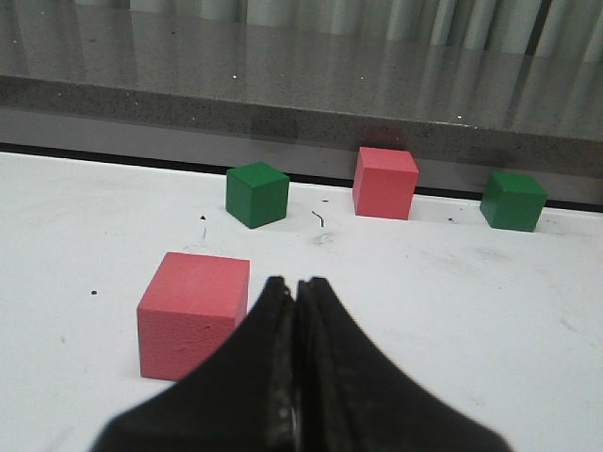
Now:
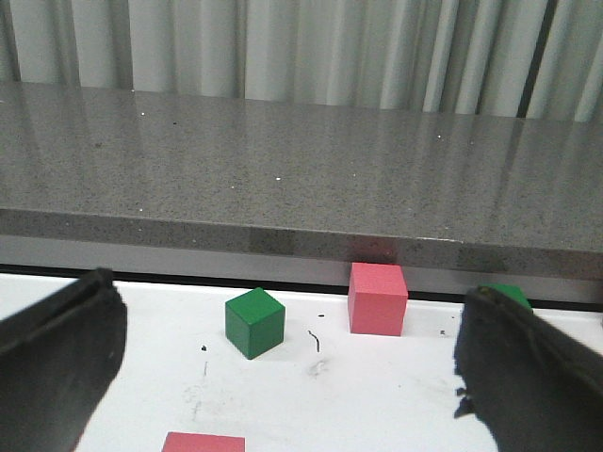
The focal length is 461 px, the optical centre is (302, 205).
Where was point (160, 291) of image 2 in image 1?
[156, 173]
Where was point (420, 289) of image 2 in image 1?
[429, 185]
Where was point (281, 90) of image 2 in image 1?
[284, 17]
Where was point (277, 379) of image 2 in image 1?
[279, 245]
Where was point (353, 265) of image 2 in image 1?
[361, 149]
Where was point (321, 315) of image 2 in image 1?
[325, 201]
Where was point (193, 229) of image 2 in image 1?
[193, 105]
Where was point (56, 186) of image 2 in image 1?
[47, 63]
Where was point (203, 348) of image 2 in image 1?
[202, 218]
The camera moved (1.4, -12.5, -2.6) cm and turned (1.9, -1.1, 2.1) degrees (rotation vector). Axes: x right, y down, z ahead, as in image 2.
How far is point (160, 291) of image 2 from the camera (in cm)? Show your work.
In image 1: (156, 173)
Lens distortion: small
Without the rotation = (156, 173) rotated by (-1.9, 1.1, -2.1) degrees = (165, 194)
Shift in y = 194 − 291 = -97 px
Pixels from centre = 194 − 205 = -11 px
Depth = (focal length × move down − pixels from centre × move ahead) / shift = (461 × (-12.5) − (-11) × (-2.6)) / (-97) = (-5762.5 − 28.6) / (-97) = -5791.1 / (-97) = 59.7 cm
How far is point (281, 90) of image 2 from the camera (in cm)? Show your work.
In image 1: (284, 17)
Lens distortion: small
Without the rotation = (284, 17) rotated by (-1.9, 1.1, -2.1) degrees = (287, 35)
Shift in y = 35 − 90 = -55 px
Pixels from centre = 35 − 205 = -170 px
Depth = (focal length × move down − pixels from centre × move ahead) / shift = (461 × (-12.5) − (-170) × (-2.6)) / (-55) = (-5762.5 − 442) / (-55) = -6204.5 / (-55) = 112.8 cm
